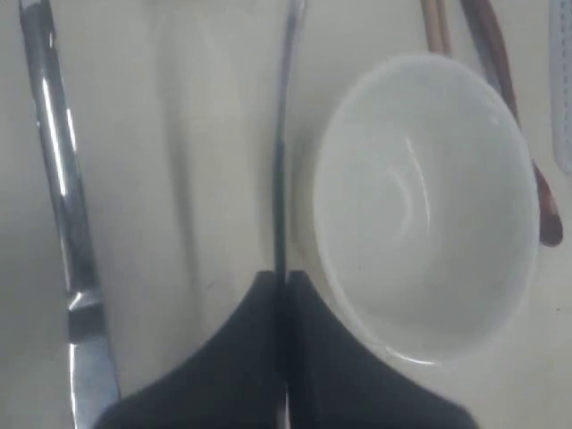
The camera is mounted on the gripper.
what is distance of the white bowl at (420,206) to the camera
Tell me briefly. Answer: Approximately 9.3 inches.
Find the distance between the white bowl at (420,206) and the steel fork at (281,134). Answer in a sentence. Answer: They're about 3.3 inches apart.
How much distance separates the camera from the knife at (54,179)? Tell me briefly. Answer: Close to 6.5 inches.
I need to know: is the steel fork at (281,134) over 10 inches from the camera? Answer: Nope
Quick sanity check: point (95,59) more than 5 inches out from the camera? Answer: Yep
Tell me the distance between the camera and point (113,178). Tell me briefly. Answer: Roughly 6.9 inches from the viewpoint.
Kindly provide the distance between the knife at (54,179) and point (64,304). Tell me briefly. Answer: Estimated: 1.8 inches.
